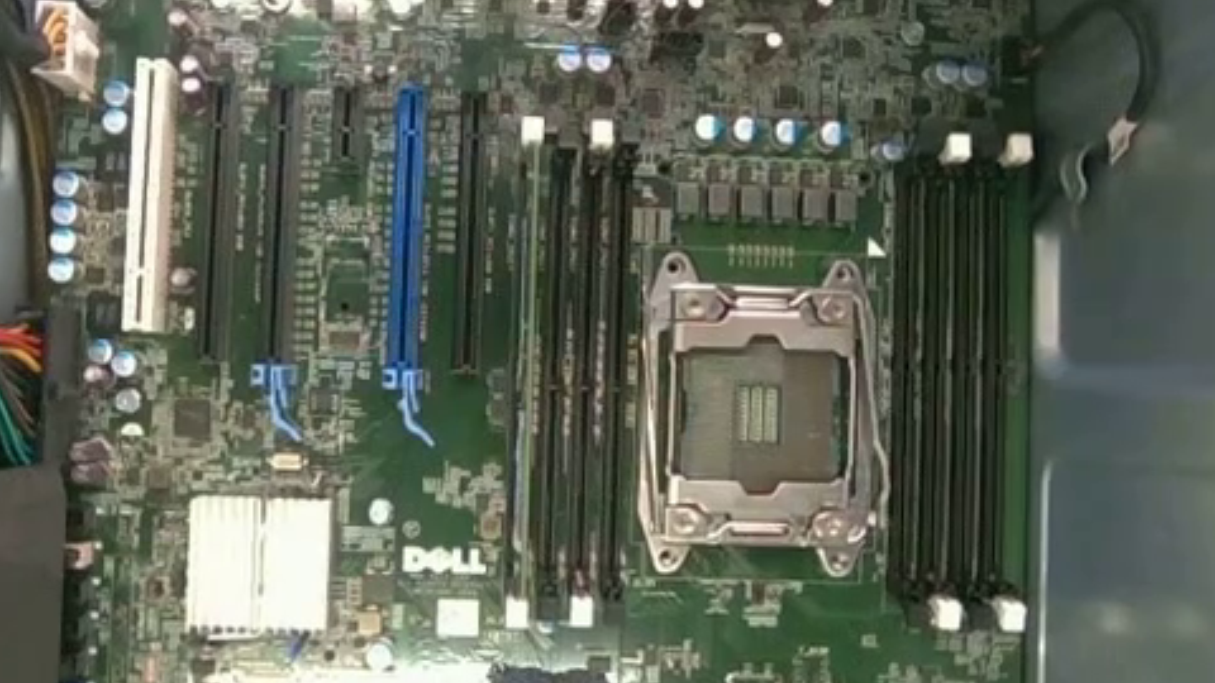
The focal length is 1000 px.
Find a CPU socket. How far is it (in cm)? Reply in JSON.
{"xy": [760, 426], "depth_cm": 32.6}
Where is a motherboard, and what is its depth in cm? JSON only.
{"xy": [558, 317], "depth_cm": 32.7}
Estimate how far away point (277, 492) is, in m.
0.324
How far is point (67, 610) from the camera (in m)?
0.316
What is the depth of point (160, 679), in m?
0.321
